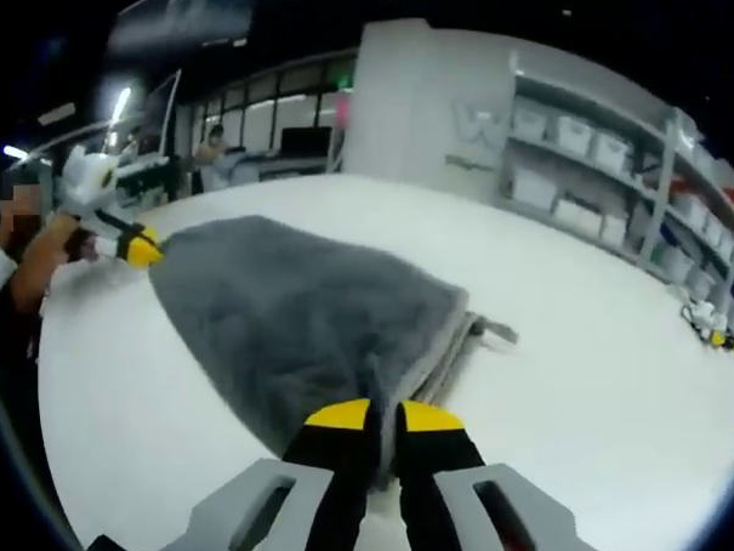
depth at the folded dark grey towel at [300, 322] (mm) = 164
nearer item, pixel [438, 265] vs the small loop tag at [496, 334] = small loop tag at [496, 334]
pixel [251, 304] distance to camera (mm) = 177
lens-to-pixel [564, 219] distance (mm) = 1719
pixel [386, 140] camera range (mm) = 2551
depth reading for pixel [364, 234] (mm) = 400
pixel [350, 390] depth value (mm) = 118
